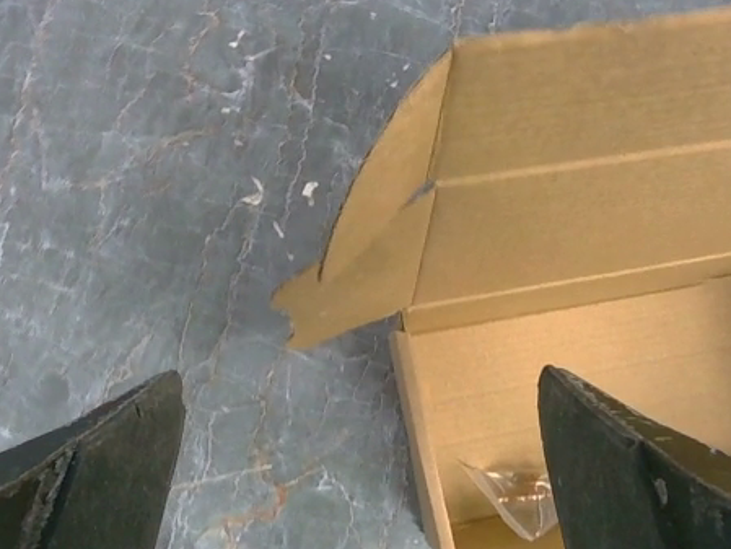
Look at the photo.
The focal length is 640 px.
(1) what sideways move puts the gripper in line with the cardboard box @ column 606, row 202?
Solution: Right 3in
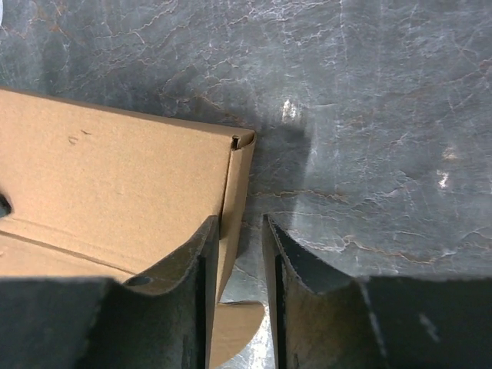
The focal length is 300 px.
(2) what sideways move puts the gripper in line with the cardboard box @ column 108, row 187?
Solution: Left 3in
